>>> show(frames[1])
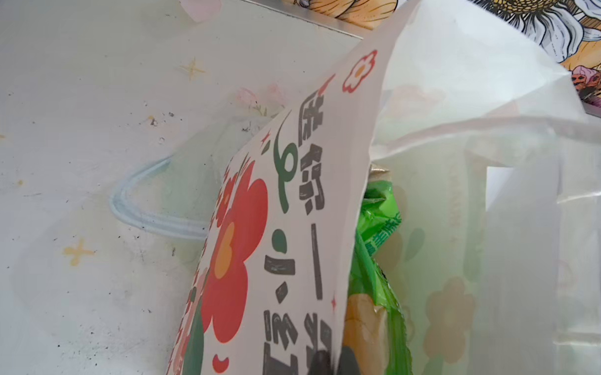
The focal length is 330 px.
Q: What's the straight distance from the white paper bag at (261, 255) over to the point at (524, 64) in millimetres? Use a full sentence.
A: The distance of the white paper bag at (261, 255) from the point at (524, 64) is about 153mm.
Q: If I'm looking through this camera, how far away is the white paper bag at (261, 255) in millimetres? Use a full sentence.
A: The white paper bag at (261, 255) lies at roughly 134mm from the camera.
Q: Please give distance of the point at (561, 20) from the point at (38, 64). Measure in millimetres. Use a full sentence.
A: The point at (38, 64) lies at a distance from the point at (561, 20) of about 666mm.
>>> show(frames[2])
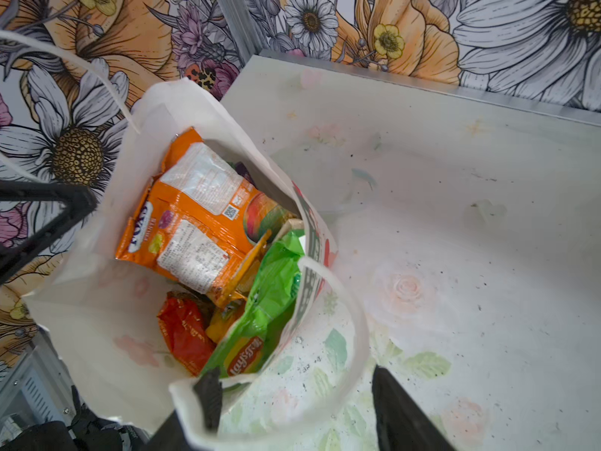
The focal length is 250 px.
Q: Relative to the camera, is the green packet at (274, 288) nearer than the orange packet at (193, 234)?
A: Yes
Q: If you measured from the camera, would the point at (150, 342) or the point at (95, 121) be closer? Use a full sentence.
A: From the camera's viewpoint, the closer of the point at (150, 342) and the point at (95, 121) is the point at (150, 342).
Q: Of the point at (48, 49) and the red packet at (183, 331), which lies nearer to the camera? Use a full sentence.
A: Of the point at (48, 49) and the red packet at (183, 331), the one in front from the camera's view is the red packet at (183, 331).
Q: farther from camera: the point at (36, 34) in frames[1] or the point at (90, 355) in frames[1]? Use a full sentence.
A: Of the point at (36, 34) in frames[1] and the point at (90, 355) in frames[1], the one farther from the camera is the point at (36, 34) in frames[1].
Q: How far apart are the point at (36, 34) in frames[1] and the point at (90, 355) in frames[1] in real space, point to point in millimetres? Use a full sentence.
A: The distance from the point at (36, 34) in frames[1] to the point at (90, 355) in frames[1] is 317mm.
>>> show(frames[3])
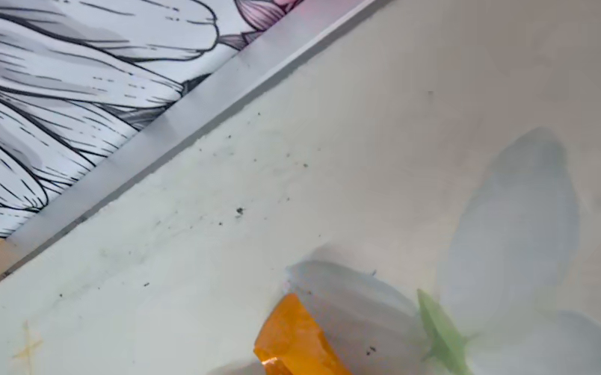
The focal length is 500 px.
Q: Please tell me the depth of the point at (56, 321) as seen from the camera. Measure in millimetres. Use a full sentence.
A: The camera depth at the point at (56, 321) is 278mm.
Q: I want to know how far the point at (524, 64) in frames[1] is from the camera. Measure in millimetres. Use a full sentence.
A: The point at (524, 64) in frames[1] is at a depth of 155mm.
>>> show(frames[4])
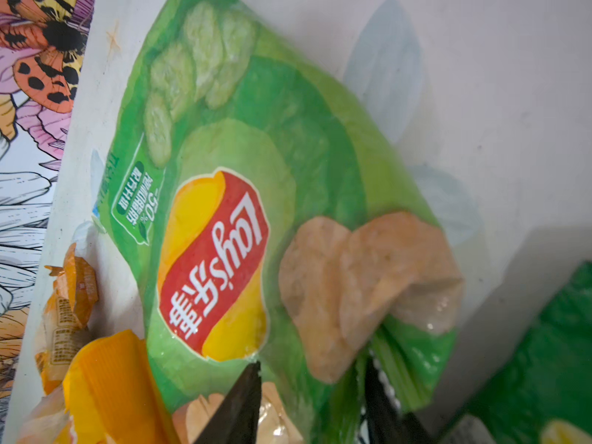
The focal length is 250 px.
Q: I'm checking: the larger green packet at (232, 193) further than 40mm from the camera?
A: Yes
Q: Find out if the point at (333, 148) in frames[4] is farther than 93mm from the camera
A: No
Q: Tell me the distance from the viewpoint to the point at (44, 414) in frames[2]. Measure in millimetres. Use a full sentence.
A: In camera coordinates, the point at (44, 414) in frames[2] has a depth of 427mm.
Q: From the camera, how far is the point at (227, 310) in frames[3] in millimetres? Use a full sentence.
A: Seen from the camera, the point at (227, 310) in frames[3] lies at a depth of 209mm.
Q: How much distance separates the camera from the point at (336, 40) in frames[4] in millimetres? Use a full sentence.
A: The distance from the camera to the point at (336, 40) in frames[4] is 105mm.
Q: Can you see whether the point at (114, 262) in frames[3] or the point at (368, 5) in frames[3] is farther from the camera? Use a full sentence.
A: Depth comparison of the point at (114, 262) in frames[3] and the point at (368, 5) in frames[3]: the farther is the point at (114, 262) in frames[3].
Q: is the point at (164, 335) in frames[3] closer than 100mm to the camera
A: No
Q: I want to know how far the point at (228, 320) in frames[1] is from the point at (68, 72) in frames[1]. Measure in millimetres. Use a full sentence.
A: The distance of the point at (228, 320) in frames[1] from the point at (68, 72) in frames[1] is about 358mm.
